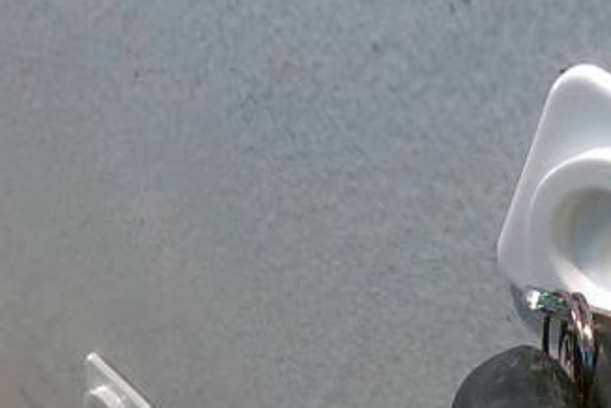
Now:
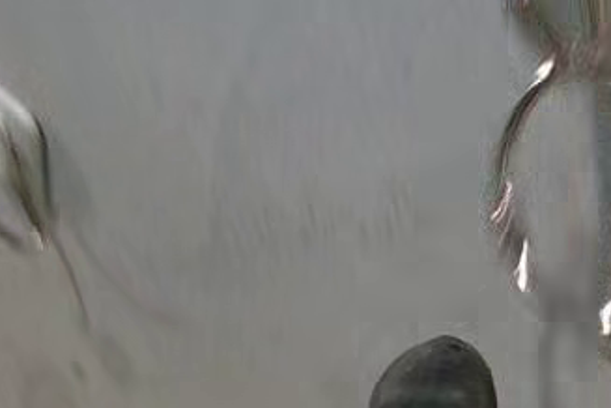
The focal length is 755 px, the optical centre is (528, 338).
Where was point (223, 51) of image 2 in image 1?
[317, 383]
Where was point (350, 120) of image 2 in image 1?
out of view
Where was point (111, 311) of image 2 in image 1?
out of view
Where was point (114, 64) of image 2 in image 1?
[223, 380]
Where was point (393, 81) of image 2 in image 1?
out of view
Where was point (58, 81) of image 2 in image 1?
[176, 386]
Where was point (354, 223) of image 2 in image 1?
out of view
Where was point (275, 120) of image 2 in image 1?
out of view
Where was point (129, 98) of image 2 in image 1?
[236, 406]
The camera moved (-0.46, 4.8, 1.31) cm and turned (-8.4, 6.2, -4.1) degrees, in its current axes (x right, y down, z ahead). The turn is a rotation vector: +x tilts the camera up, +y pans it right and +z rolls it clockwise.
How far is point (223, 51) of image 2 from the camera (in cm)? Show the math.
Match in image 1: (317, 383)
Lens distortion: small
Without the rotation = (317, 383) rotated by (8.4, -6.2, 4.1) degrees = (226, 253)
Shift in y = 253 − 51 = 202 px
Pixels from centre = 253 − 338 = -85 px
Depth = (focal length × move down − pixels from centre × move ahead) / shift = (755 × 4.8 − (-85) × 1.31) / 202 = (3624 − (-111.35)) / 202 = 3735.35 / 202 = 18.5 cm
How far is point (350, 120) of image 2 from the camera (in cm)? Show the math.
Match in image 1: out of view, so can't triangulate
Estimated depth ≈ 17.3 cm
